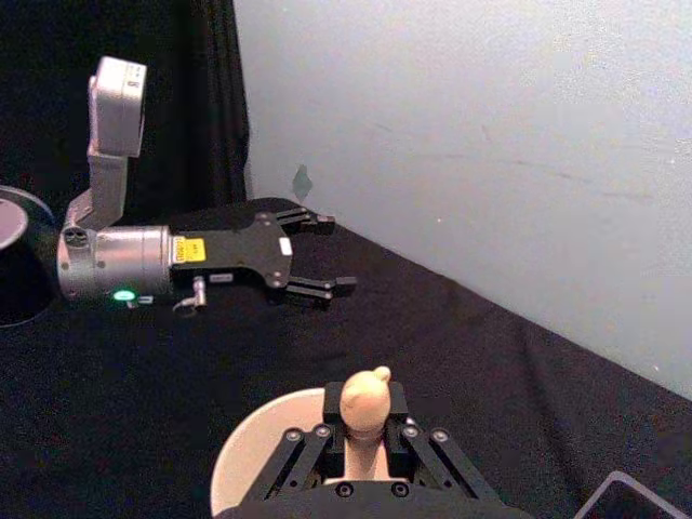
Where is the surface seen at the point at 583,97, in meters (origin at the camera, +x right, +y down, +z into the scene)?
(0.232, -0.156, 0.407)

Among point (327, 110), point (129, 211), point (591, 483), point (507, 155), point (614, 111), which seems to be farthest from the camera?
point (129, 211)

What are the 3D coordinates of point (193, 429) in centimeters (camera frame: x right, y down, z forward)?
(-12.4, 14.0, 34.9)

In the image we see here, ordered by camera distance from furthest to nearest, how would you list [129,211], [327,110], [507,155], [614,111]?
[129,211] > [327,110] > [507,155] > [614,111]

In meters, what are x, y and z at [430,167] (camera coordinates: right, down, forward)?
(0.118, -0.125, 0.574)

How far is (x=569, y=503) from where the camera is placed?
0.995ft

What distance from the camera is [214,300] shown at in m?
0.53

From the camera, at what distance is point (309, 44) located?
2.286 feet

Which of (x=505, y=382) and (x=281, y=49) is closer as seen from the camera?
(x=505, y=382)

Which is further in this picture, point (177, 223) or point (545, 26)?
point (177, 223)

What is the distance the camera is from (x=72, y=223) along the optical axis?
285 millimetres

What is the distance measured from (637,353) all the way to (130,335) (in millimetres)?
531

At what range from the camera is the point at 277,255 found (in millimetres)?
357

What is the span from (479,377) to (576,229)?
188 mm

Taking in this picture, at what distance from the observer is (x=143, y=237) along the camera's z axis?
0.32 m

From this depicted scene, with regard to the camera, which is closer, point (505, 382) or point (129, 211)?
point (505, 382)

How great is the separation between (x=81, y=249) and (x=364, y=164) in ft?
1.50

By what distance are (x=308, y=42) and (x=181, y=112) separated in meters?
0.35

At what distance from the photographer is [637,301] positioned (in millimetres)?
418

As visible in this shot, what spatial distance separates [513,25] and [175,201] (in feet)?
2.52

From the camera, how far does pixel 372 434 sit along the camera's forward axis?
0.464ft

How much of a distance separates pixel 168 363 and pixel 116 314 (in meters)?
0.12

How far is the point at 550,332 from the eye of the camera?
48.4cm
